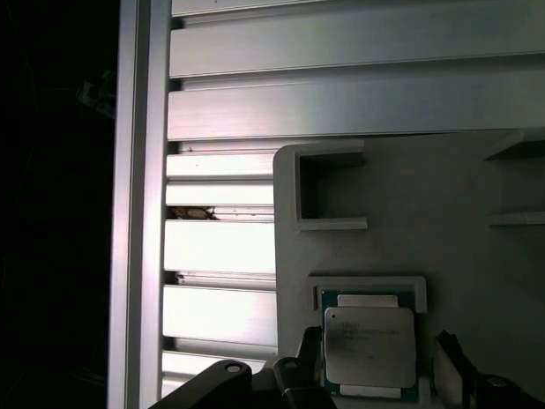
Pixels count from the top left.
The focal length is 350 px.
**So how far away from us is the spot at pixel column 364, row 344 in this picture?
a) 15.8 centimeters
b) 9.9 centimeters**
a) 15.8 centimeters

**What's the straight distance from the spot at pixel column 212, row 156 over to the spot at pixel column 488, row 261?
a) 9.5 centimeters
b) 15.3 centimeters
c) 5.9 centimeters
d) 24.6 centimeters**
b) 15.3 centimeters

**Estimate how far from the lens the spot at pixel column 396, row 278 is.
a) 16.2 centimeters
b) 8.6 centimeters**
a) 16.2 centimeters

**Which lies at the greater depth: the spot at pixel column 212, row 156 or the spot at pixel column 488, row 261?
a) the spot at pixel column 488, row 261
b) the spot at pixel column 212, row 156**
b) the spot at pixel column 212, row 156

**how far away is the spot at pixel column 437, row 52 from the camera in this shot
a) 11.1 centimeters
b) 17.9 centimeters**
b) 17.9 centimeters

**I want to know how far the spot at pixel column 174, row 116 is from the camera.
a) 21.4 centimeters
b) 13.1 centimeters**
a) 21.4 centimeters

**Estimate the camera's range to the spot at pixel column 157, row 320.
a) 4.3 centimeters
b) 20.3 centimeters
c) 7.2 centimeters
d) 12.1 centimeters**
b) 20.3 centimeters

**how far away is the spot at pixel column 396, row 278 from the spot at pixel column 174, row 116
a) 25.2 centimeters
b) 15.6 centimeters
c) 40.7 centimeters
d) 65.8 centimeters**
b) 15.6 centimeters

